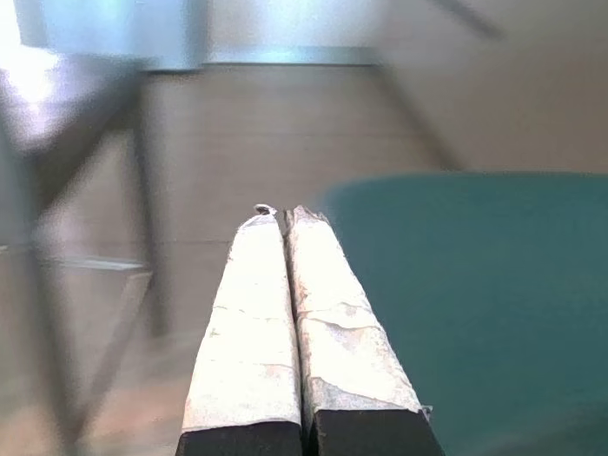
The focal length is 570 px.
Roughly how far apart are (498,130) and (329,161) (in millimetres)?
526

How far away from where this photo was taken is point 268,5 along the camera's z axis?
230.3 centimetres

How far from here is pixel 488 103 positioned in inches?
61.09

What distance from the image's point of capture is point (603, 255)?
0.444 meters

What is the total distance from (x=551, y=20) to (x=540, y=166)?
0.309 metres

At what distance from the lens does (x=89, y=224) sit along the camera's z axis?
1379 millimetres

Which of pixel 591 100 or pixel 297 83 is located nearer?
pixel 591 100

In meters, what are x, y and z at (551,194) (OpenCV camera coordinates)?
(0.210, -0.028, 0.509)

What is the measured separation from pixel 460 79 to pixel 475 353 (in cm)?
149.3

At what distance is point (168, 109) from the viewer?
2.027 m

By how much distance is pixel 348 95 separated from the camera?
229.1 centimetres

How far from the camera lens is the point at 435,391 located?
1.064 ft

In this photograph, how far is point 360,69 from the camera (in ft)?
8.299

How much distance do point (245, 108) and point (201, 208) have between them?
70.3 centimetres

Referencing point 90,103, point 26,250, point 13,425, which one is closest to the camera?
point 26,250

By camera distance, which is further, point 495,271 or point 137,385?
point 137,385

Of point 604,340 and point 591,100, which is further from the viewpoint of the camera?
point 591,100

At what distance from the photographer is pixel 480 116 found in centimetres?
159.2

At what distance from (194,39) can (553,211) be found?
2001mm

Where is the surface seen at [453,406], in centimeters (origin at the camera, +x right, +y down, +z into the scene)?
(8.2, 9.9, 31.6)

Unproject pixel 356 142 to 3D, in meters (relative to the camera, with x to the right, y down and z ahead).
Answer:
(0.173, -0.290, 1.968)

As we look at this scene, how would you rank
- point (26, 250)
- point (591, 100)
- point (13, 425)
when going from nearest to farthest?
point (26, 250)
point (13, 425)
point (591, 100)

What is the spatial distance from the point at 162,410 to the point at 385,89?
1760mm
